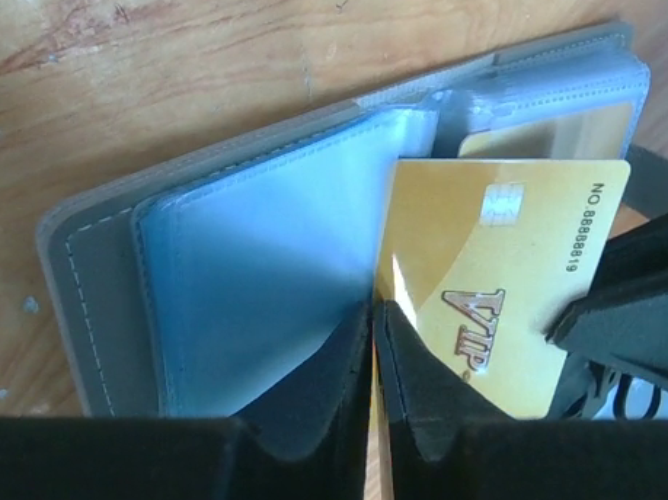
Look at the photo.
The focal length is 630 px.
Sharing only one half of the picture, right or left, which half would mostly leave out the tan credit card seen at (495, 233)? -> left
Should the operator aim the camera further left or right to push the tan credit card seen at (495, 233) out of the frame sooner? -> left
